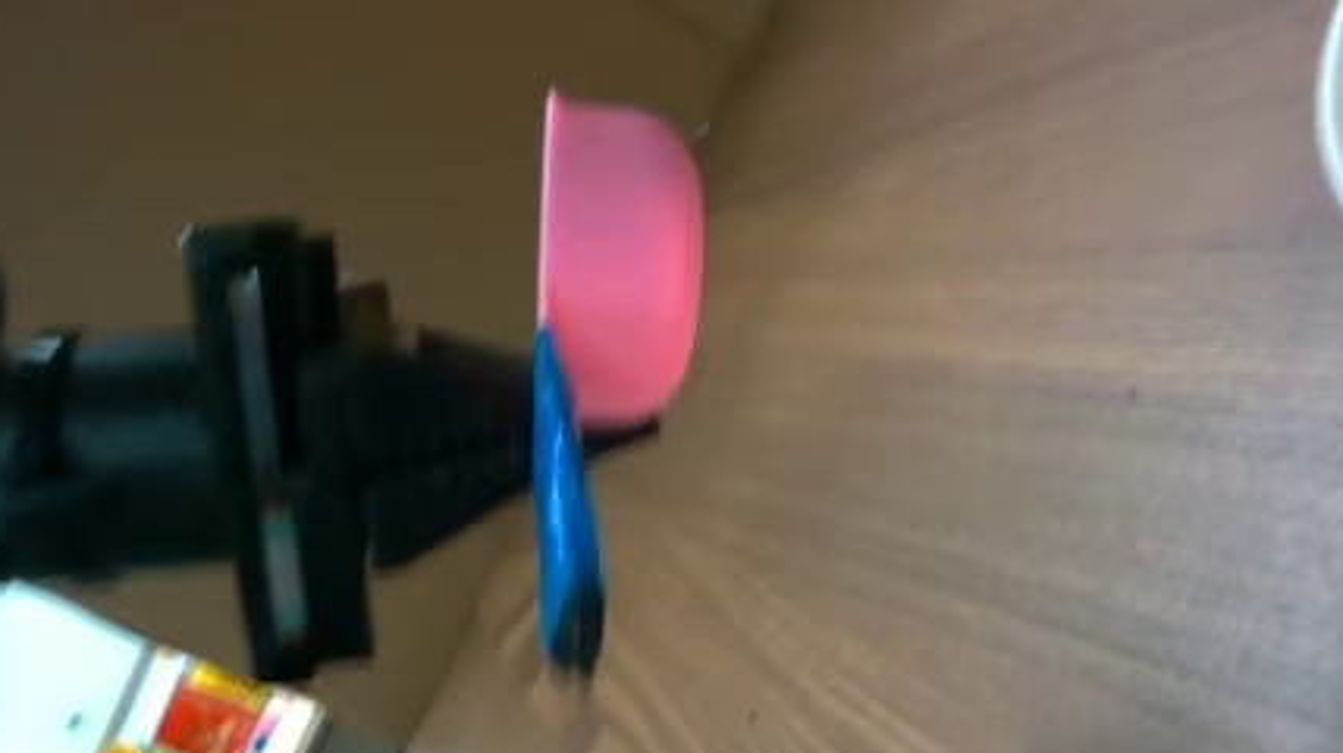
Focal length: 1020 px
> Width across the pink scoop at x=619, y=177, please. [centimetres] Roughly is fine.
Approximately 3cm.
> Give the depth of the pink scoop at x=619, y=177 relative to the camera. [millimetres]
Close to 204mm.
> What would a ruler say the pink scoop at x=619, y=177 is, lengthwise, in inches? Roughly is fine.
It's 3in long.
